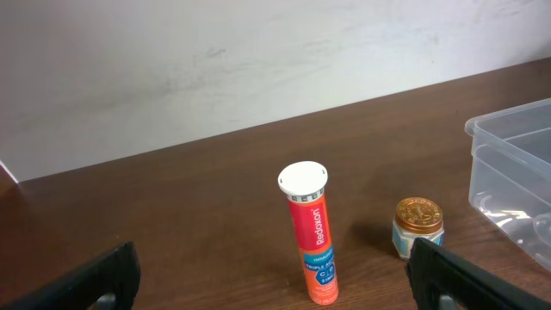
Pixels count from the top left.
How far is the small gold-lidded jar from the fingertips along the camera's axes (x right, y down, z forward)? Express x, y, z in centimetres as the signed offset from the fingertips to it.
(12.3, 2.4, 14.5)

